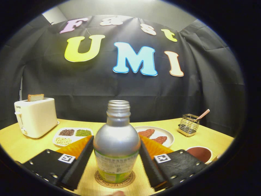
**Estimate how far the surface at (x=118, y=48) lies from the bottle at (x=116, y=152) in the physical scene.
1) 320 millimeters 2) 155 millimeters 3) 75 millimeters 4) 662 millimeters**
4

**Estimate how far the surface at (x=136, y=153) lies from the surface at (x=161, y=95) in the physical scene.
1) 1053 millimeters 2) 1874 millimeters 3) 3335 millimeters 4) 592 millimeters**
4

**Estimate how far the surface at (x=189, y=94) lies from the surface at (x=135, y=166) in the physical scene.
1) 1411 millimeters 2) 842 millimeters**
2

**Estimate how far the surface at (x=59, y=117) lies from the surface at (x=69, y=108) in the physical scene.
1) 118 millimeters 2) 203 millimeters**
1

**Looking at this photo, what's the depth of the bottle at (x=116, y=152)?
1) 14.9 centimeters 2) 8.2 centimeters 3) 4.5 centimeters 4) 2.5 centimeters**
2

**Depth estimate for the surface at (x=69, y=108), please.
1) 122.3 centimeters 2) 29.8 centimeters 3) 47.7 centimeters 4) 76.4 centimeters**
3

